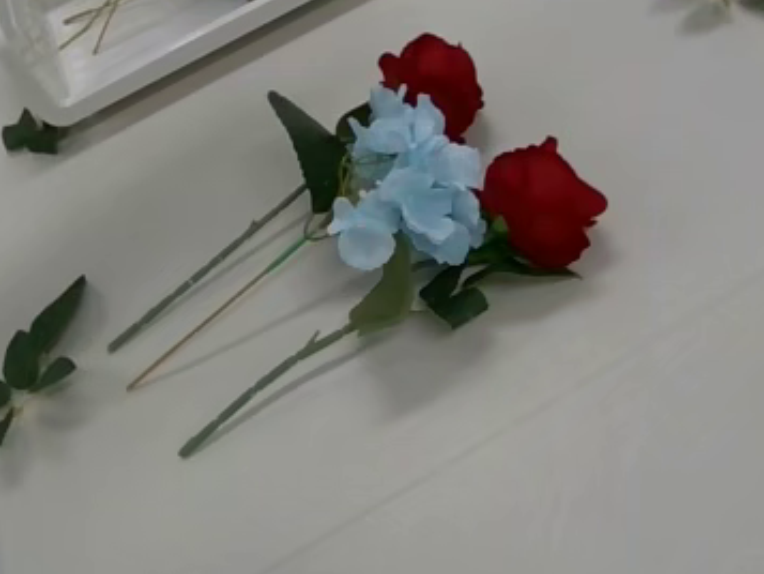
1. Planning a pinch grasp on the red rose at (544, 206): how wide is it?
approx. 55 mm
